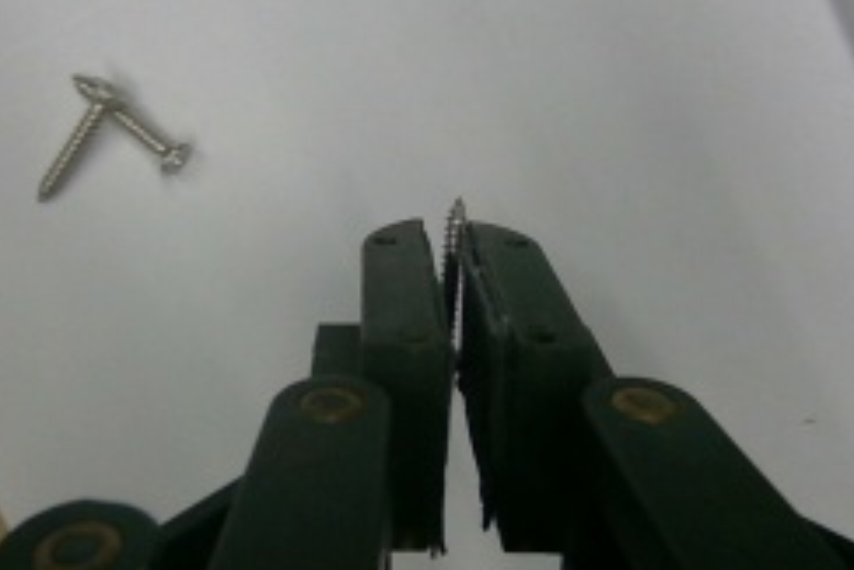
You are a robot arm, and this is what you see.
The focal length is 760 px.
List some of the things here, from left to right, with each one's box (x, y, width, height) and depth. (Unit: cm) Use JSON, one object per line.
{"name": "black plastic part", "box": [357, 220, 95, 333], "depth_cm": 9.5}
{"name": "black plastic part", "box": [458, 224, 154, 329], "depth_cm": 9.1}

